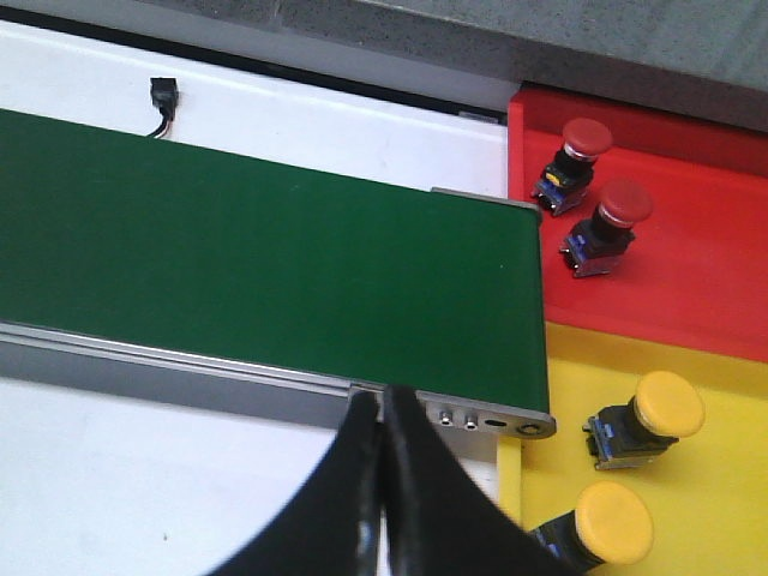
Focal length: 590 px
<question>Where is the red button at pixel (585, 135) relative to the yellow tray at pixel (705, 489) in the image, left or right?</question>
<answer>Left</answer>
<question>Please state how far the red tray at pixel (689, 285) has to travel left/right, up/down and forward/back, in directions relative to the camera, to get to the red button at pixel (585, 135).</question>
<answer>Left by 93 millimetres, then up by 114 millimetres, then back by 29 millimetres</answer>
<question>Does the red tray at pixel (689, 285) have to move farther from or closer to the camera to get to the yellow button at pixel (615, 525)?</question>
<answer>Closer</answer>
<question>Would the robot find the red button at pixel (585, 135) narrow enough for its fingers, which open to 57 millimetres? Answer yes or no.</question>
<answer>Yes</answer>
<question>quick one: in the image, would the yellow button at pixel (615, 525) go down or up to get to the red button at pixel (585, 135)?</question>
<answer>Up</answer>
<question>Toward the red tray at pixel (689, 285) in the image: is the yellow tray at pixel (705, 489) moved up or down?</question>
<answer>Up</answer>
